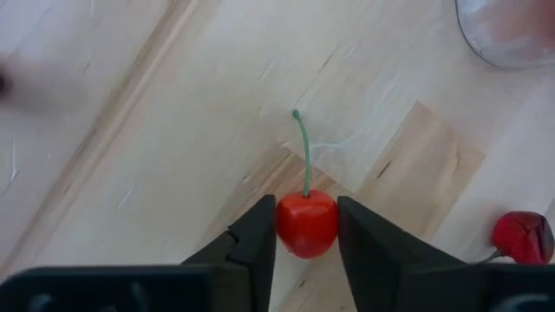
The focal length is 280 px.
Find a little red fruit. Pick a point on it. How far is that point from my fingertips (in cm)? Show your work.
Where the fingertips would meet: at (305, 208), depth ~ 11.0 cm
Little red fruit: at (307, 213), depth ~ 9.8 cm
Forward = object depth - fingertip depth = 9.8 - 11.0 = -1.2 cm
Right of the fingertips ~ -0.1 cm
Down from the fingertips ~ 0.0 cm
Straight-line distance = sqrt(forward**2 + right**2 + down**2) = sqrt((-1.2)**2 + (-0.1)**2 + 0.0**2) = 1.2 cm
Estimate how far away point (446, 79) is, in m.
0.121
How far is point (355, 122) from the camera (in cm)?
11.7
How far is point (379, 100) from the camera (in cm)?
11.8
